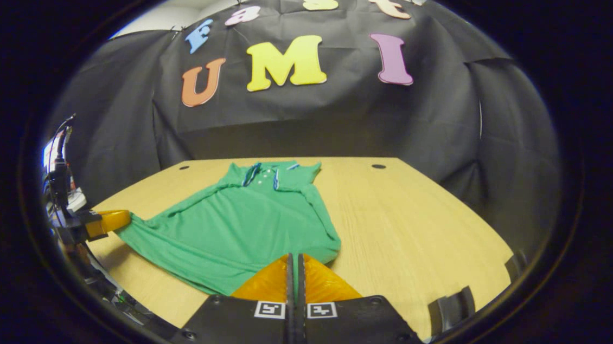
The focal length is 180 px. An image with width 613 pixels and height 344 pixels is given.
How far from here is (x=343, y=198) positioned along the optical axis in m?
0.400

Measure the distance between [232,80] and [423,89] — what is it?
852 mm

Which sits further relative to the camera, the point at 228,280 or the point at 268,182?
the point at 268,182

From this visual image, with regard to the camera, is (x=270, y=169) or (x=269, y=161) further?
(x=269, y=161)

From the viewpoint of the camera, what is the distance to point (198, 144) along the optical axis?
78.2cm

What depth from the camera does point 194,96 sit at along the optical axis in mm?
705

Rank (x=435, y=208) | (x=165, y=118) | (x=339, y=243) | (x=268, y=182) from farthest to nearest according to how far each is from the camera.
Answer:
1. (x=165, y=118)
2. (x=268, y=182)
3. (x=435, y=208)
4. (x=339, y=243)

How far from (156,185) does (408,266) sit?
0.832 m

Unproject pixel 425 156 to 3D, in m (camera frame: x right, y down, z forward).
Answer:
(0.513, -0.082, 0.619)

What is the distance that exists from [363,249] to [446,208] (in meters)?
0.262

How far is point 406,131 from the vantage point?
2.046 feet

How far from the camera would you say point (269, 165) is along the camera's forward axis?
64.1cm

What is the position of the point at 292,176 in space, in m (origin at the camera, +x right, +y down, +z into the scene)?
(-0.041, 0.016, 0.513)

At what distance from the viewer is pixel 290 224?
1.011 feet

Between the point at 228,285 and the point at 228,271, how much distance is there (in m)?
0.030

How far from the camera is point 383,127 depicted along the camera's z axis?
25.33 inches

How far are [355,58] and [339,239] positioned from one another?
2.384 feet

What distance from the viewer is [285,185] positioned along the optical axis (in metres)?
0.455

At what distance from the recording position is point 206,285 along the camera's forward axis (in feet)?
0.471

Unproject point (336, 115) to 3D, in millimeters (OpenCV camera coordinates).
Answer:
(120, -255, 649)

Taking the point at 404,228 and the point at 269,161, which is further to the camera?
the point at 269,161

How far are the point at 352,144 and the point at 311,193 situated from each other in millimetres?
394

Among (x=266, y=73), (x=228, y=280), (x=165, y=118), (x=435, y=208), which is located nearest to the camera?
(x=228, y=280)
